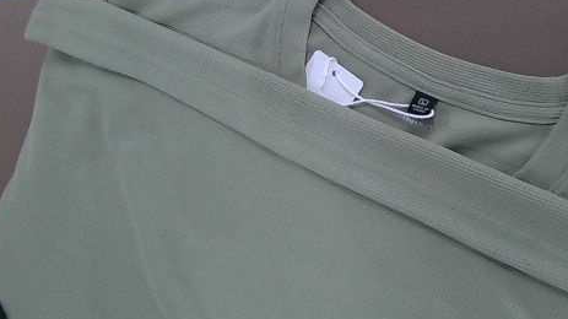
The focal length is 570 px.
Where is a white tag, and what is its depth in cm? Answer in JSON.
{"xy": [320, 81], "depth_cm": 35.9}
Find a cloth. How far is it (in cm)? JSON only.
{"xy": [211, 233], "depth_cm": 37.8}
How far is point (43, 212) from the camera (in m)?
0.421
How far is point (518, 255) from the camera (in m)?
0.320
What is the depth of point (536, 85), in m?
0.322
